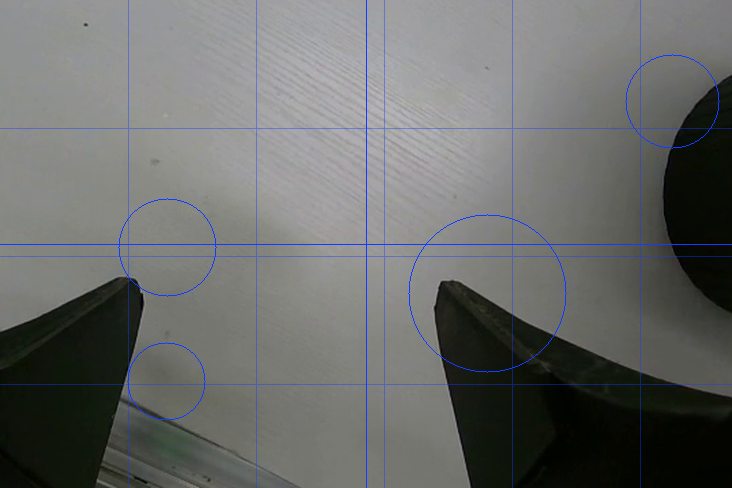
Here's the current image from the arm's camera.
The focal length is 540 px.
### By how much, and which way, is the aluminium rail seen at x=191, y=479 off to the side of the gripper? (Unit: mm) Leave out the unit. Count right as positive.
-66

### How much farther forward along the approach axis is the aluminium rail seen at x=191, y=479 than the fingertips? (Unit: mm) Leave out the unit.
10

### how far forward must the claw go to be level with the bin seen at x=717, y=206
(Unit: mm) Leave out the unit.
130

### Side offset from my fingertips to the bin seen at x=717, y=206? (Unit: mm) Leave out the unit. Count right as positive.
+249

